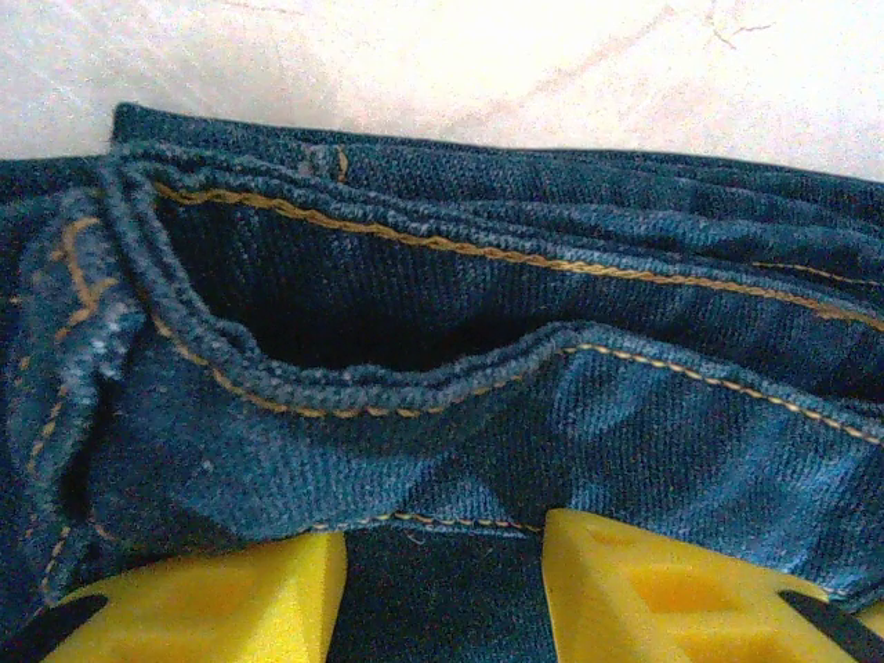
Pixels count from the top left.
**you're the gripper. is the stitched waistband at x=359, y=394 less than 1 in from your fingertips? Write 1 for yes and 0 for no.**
0

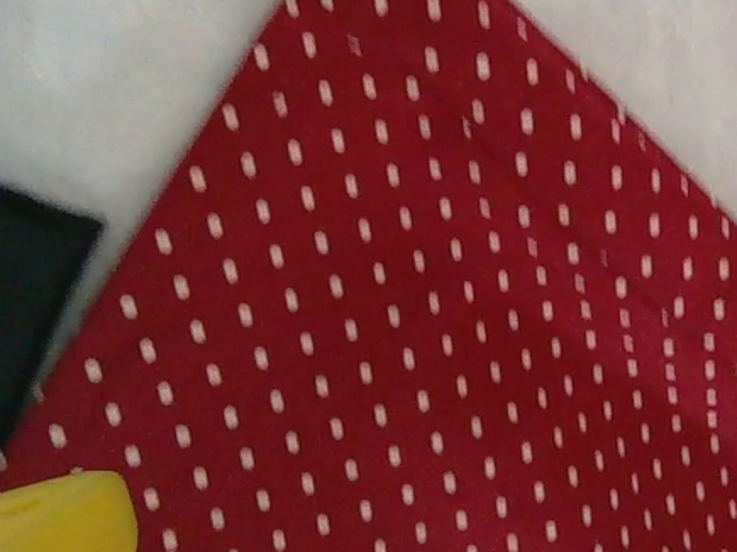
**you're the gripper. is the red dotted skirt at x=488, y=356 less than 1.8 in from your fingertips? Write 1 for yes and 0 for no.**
0

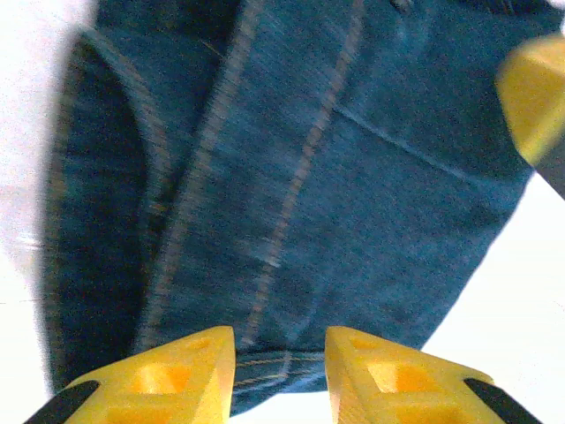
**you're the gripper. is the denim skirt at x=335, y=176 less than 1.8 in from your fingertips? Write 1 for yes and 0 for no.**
0

